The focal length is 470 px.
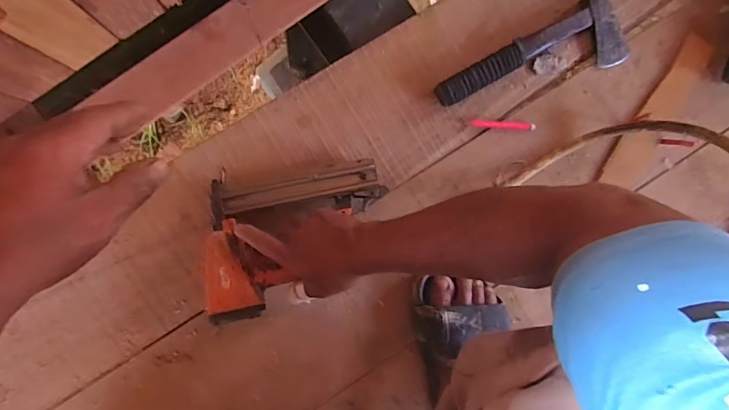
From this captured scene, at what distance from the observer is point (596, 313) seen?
9.22 inches

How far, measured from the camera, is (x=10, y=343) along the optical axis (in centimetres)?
56.0

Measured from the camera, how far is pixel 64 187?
276 mm

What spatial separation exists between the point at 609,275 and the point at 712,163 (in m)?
0.574

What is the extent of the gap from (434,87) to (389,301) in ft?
0.961

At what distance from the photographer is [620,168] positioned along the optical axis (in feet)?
2.204

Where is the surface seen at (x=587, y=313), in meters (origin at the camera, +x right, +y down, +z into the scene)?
(0.113, 0.055, 0.238)

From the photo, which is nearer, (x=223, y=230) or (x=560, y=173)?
(x=223, y=230)

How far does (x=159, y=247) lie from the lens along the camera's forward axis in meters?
0.597

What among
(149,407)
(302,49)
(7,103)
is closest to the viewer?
(7,103)

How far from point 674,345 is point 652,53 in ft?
2.001

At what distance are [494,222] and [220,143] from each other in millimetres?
386

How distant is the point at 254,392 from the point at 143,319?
0.172 metres

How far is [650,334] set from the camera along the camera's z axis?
20.9cm

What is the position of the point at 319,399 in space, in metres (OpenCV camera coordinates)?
(-0.060, 0.261, 0.627)

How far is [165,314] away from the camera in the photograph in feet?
1.980

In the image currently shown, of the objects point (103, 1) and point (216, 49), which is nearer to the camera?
point (103, 1)

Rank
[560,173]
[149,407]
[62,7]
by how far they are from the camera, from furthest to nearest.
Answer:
[560,173] → [149,407] → [62,7]

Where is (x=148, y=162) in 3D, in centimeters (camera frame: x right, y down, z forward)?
(-14.9, -2.9, 32.4)

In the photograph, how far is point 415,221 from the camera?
416 millimetres

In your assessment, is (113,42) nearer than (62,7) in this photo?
No

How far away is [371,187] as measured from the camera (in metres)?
0.593

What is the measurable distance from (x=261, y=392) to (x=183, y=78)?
41.7 cm
